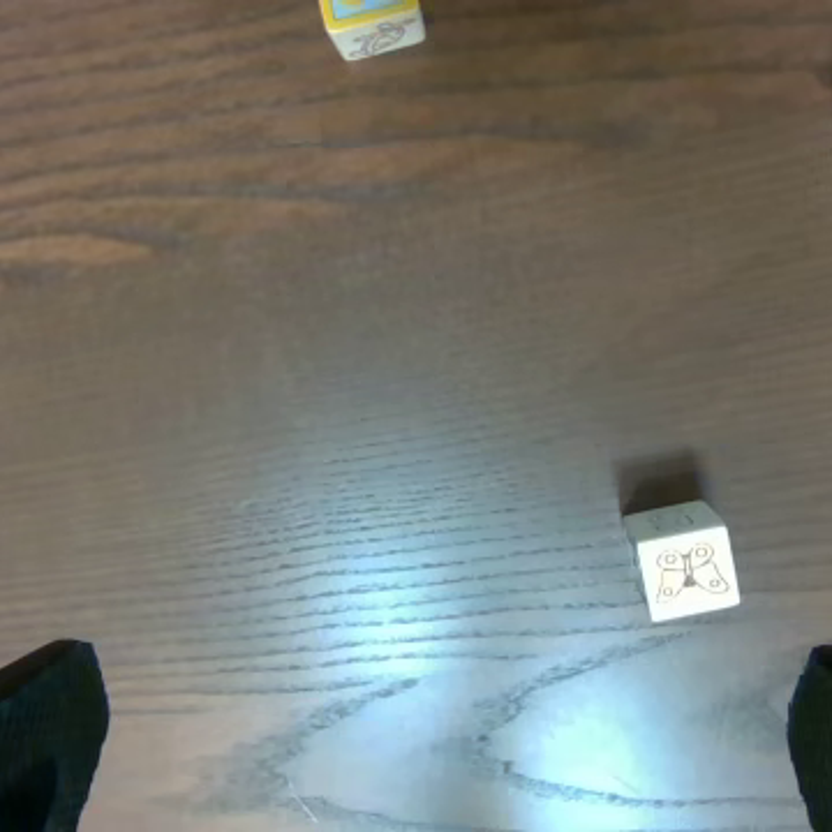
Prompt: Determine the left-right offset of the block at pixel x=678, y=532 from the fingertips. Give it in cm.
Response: 8cm right, approximately.

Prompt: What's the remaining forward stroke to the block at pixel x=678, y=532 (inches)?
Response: 5in.

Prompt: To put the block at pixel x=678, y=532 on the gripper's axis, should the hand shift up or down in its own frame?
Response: Shift down.

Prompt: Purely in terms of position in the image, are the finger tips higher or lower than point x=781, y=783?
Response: The finger tips are higher in the image.

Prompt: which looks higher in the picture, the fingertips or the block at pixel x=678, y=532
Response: The block at pixel x=678, y=532 is higher in the picture.

